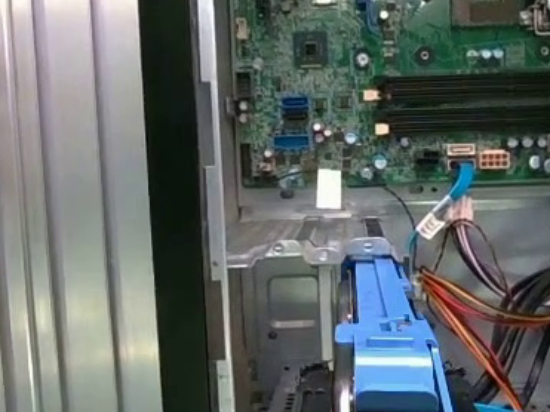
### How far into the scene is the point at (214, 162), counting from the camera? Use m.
0.229m.

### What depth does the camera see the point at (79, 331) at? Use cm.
42.4cm.

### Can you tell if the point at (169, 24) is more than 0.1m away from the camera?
Yes.

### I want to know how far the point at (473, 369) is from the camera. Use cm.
38.8cm.

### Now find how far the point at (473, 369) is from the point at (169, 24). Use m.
0.300m.

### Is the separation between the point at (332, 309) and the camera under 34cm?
Yes.

